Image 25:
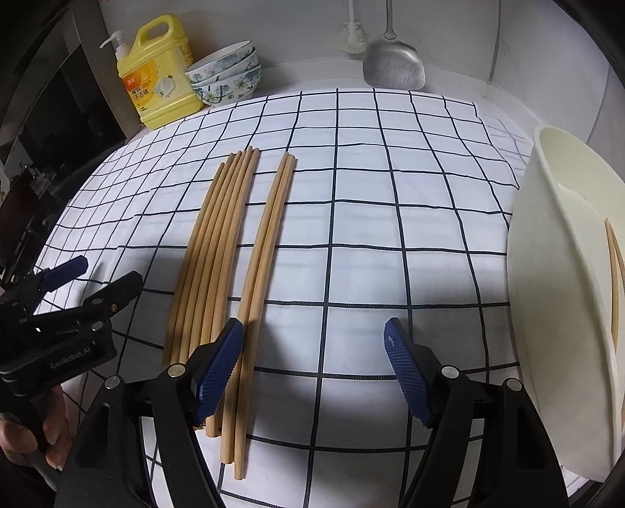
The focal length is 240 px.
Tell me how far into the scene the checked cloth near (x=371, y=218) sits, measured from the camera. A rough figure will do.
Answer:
157 millimeters.
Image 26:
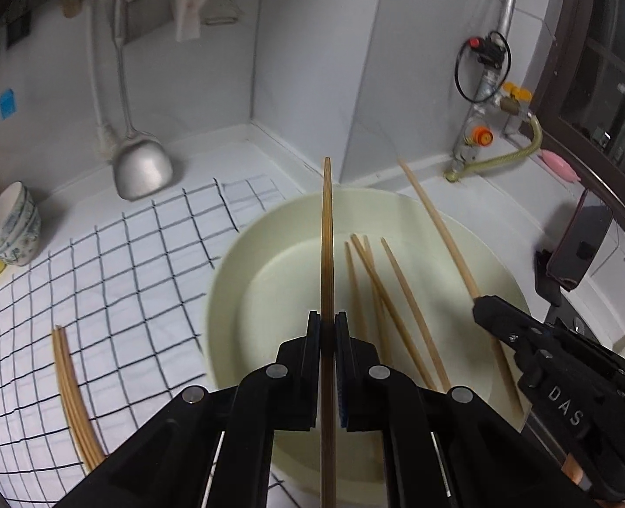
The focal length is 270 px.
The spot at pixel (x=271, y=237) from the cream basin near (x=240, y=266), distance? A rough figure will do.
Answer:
Roughly 45 millimeters.
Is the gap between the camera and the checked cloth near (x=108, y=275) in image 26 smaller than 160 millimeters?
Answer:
No
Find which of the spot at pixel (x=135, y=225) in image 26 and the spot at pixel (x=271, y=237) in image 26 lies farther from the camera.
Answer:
The spot at pixel (x=135, y=225) in image 26.
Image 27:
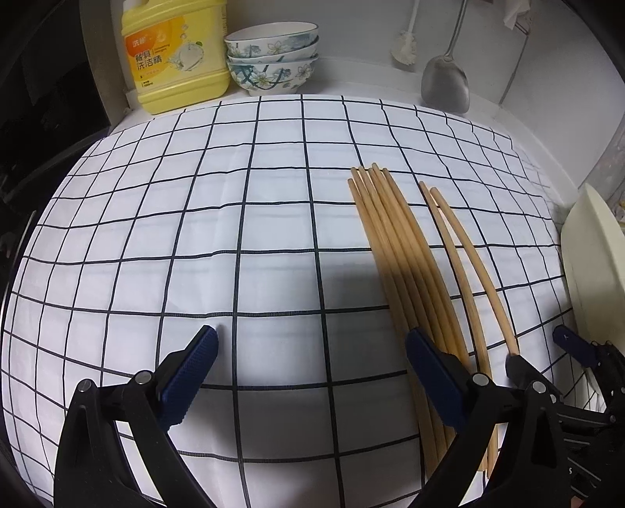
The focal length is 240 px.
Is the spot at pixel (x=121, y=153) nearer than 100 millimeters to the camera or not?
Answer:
No
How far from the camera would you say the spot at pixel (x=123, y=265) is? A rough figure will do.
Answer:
The spot at pixel (x=123, y=265) sits about 130 millimeters away.
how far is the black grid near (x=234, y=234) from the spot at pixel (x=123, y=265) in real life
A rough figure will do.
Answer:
Around 86 millimeters.
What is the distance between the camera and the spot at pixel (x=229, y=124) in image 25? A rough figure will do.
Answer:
255 millimeters from the camera.
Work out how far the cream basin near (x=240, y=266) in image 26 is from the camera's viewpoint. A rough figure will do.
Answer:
Close to 226 millimeters.
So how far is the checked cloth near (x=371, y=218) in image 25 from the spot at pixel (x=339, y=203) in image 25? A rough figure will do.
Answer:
27 millimeters
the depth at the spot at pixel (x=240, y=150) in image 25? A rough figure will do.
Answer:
It's about 223 millimeters away.
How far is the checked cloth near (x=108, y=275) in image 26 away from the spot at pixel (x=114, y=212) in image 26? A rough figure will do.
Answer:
About 127 millimeters.
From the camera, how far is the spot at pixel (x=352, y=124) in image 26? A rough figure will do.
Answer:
Somewhere near 282 millimeters.
